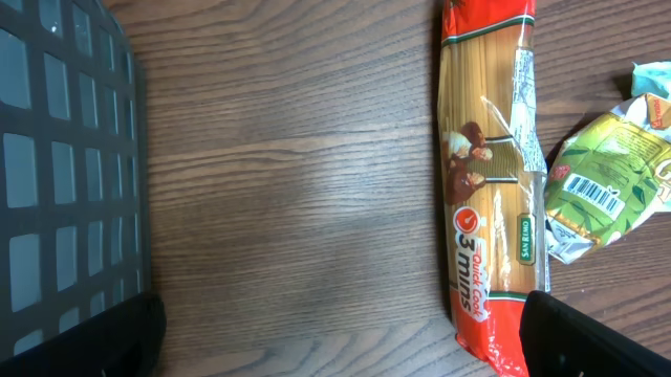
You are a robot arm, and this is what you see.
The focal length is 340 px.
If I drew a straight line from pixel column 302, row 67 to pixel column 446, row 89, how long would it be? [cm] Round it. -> It comes to 11cm.
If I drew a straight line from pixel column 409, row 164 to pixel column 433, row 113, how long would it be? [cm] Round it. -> It comes to 5cm.
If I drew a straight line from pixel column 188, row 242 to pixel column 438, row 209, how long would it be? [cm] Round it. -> It comes to 20cm.
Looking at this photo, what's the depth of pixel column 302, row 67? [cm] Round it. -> 26cm.
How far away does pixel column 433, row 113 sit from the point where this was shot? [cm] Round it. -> The camera is 27cm from pixel column 433, row 113.
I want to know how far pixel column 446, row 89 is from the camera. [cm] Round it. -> 25cm, roughly.
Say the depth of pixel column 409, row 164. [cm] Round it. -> About 27cm from the camera.
